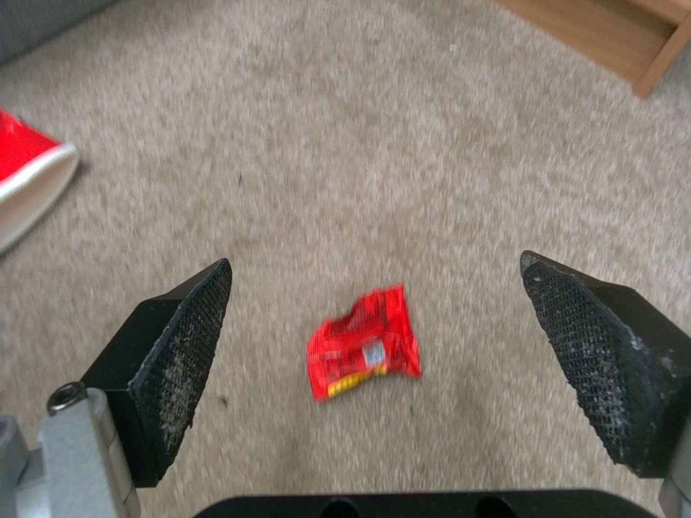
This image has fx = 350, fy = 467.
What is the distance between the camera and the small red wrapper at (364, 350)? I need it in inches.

It's roughly 8.7 in from the lens.

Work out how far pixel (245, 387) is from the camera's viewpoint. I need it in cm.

About 21.7 cm.

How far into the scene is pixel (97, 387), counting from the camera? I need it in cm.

Roughly 7.1 cm from the viewpoint.

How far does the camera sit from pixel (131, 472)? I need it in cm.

It's about 7.6 cm away.

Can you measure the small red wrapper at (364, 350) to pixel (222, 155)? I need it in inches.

Close to 6.8 in.

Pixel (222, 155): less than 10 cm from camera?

nope

